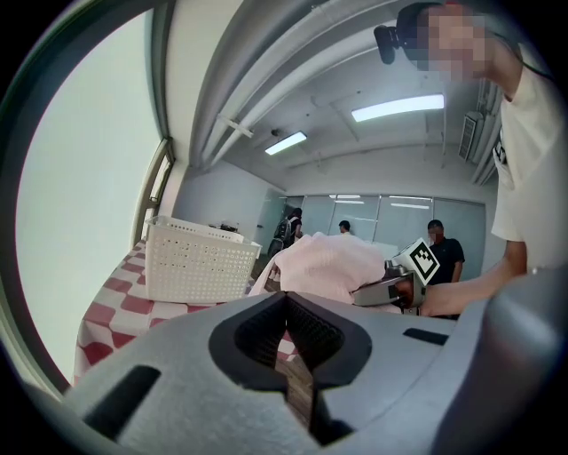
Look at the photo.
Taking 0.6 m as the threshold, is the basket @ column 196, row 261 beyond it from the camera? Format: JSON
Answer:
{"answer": false}
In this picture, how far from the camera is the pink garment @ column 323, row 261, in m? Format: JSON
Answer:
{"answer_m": 0.15}
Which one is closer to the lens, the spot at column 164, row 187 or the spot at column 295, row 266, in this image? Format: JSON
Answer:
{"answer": "spot at column 295, row 266"}
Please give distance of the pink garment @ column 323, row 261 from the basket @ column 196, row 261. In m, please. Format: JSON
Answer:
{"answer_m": 0.33}
